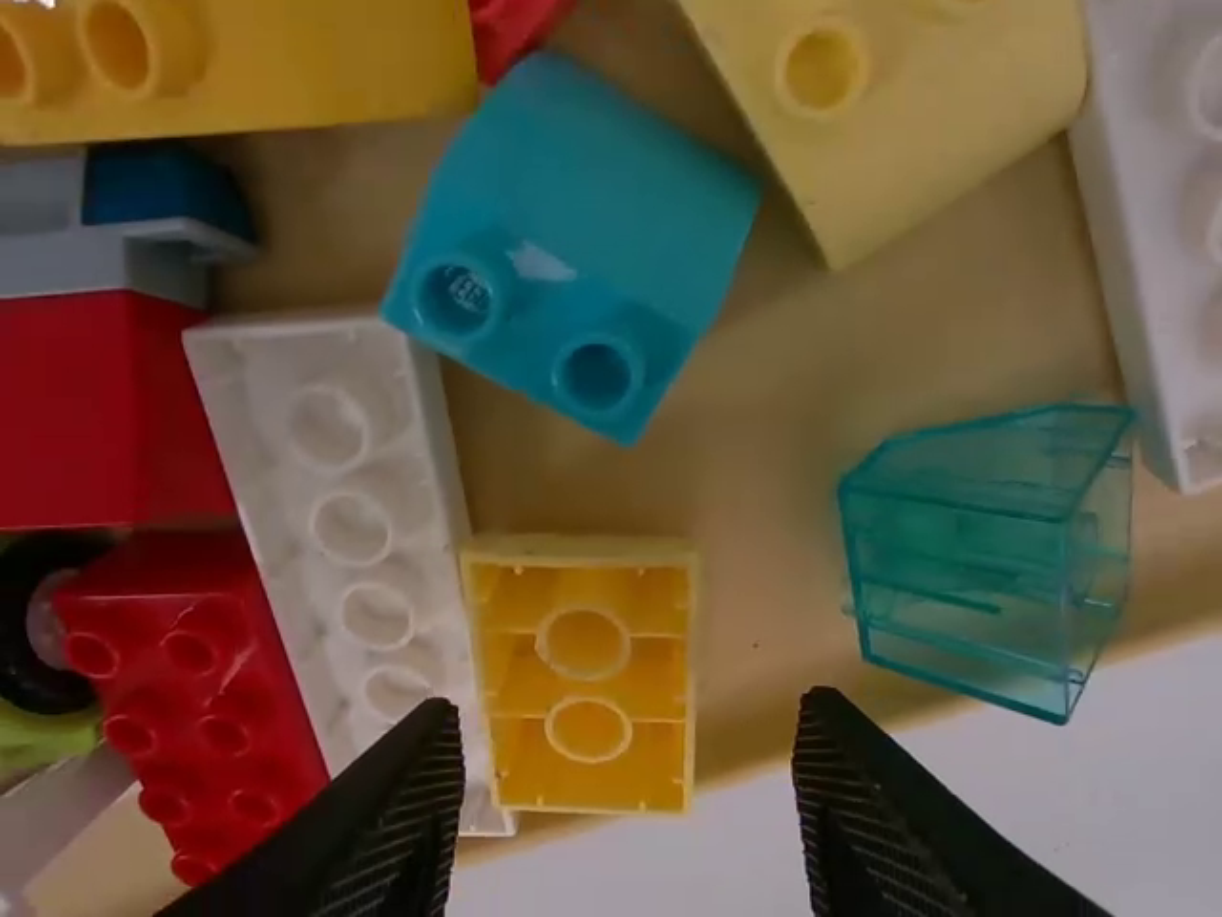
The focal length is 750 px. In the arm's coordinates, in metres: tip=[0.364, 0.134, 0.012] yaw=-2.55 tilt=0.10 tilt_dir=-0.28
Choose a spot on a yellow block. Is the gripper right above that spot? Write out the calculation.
Yellow block: at (583, 677)
Going straight down, the gripper lands at: (638, 653)
Offset right in the image ≈ -0.008 m
Offset up in the image ≈ -0.004 m
Image right, in the arm's axes = (cos(yaw), sin(yaw)) = (cos(-2.55), sin(-2.55)) = (-0.830, -0.558)
Image up, in the arm's axes = (-sin(yaw), cos(yaw)) = (0.558, -0.830)
Move = offset right × image right + offset up × image up = -0.008 × (-0.830, -0.558) + (-0.004) × (0.558, -0.830) = (0.004, 0.008) m
Target = tip + move = (0.364, 0.134) + (0.004, 0.008) = (0.368, 0.142) m
Distance to move = √(0.004² + 0.008²) = 0.009 m
Lined up (within 0.02 m)? 0.009 < 0.02, so yes
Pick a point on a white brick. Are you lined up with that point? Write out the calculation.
White brick: at (354, 518)
Going straight down, the gripper lands at: (638, 653)
Offset right in the image ≈ -0.043 m
Offset up in the image ≈ 0.019 m
Image right, in the arm's axes = (cos(yaw), sin(yaw)) = (cos(-2.55), sin(-2.55)) = (-0.830, -0.558)
Image up, in the arm's axes = (-sin(yaw), cos(yaw)) = (0.558, -0.830)
Move = offset right × image right + offset up × image up = -0.043 × (-0.830, -0.558) + 0.019 × (0.558, -0.830) = (0.046, 0.008) m
Target = tip + move = (0.364, 0.134) + (0.046, 0.008) = (0.410, 0.142) m
Distance to move = √(0.046² + 0.008²) = 0.047 m
Lined up (within 0.02 m)? 0.047 ≥ 0.02, so no
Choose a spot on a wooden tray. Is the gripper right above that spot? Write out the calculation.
Wooden tray: at (762, 554)
Going straight down, the gripper lands at: (638, 653)
Offset right in the image ≈ 0.019 m
Offset up in the image ≈ 0.007 m
Image right, in the arm's axes = (cos(yaw), sin(yaw)) = (cos(-2.55), sin(-2.55)) = (-0.830, -0.558)
Image up, in the arm's axes = (-sin(yaw), cos(yaw)) = (0.558, -0.830)
Move = offset right × image right + offset up × image up = 0.019 × (-0.830, -0.558) + 0.007 × (0.558, -0.830) = (-0.012, -0.016) m
Target = tip + move = (0.364, 0.134) + (-0.012, -0.016) = (0.352, 0.118) m
Distance to move = √((-0.012)² + (-0.016)²) = 0.02000 m
Lined up (within 0.02 m)? 0.02000 ≥ 0.02, so no
